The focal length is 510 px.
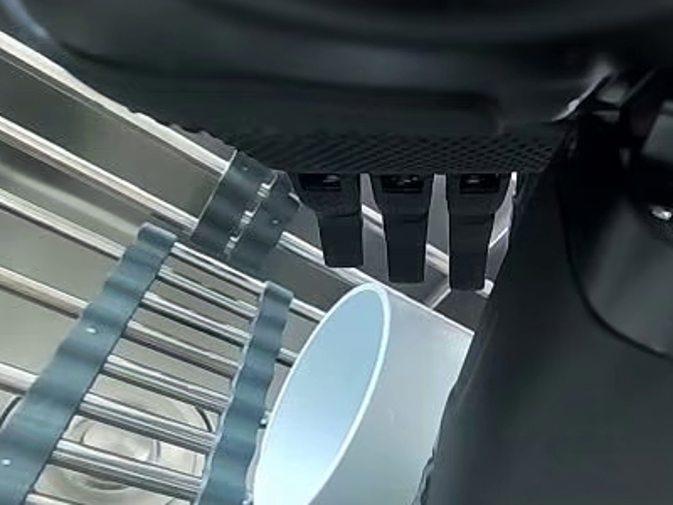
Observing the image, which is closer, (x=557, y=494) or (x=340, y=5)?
(x=340, y=5)

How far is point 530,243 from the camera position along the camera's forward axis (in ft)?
0.212

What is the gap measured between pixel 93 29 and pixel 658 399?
0.071m

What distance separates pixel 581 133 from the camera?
0.202 ft

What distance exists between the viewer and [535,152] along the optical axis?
0.256 feet

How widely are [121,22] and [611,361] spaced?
0.202 ft

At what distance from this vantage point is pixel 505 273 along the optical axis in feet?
0.231

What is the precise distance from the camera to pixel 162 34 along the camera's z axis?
54 mm

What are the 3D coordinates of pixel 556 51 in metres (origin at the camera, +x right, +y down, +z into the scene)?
(0.021, -0.019, 0.045)

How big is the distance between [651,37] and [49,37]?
5.9 cm

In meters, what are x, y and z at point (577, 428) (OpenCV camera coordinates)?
(0.031, 0.023, 0.060)

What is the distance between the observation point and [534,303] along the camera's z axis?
0.204ft

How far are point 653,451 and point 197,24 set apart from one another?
69 millimetres

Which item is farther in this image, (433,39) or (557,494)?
(557,494)

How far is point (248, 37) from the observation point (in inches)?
2.01

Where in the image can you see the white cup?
(359, 419)

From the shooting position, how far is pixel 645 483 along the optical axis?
0.197 feet
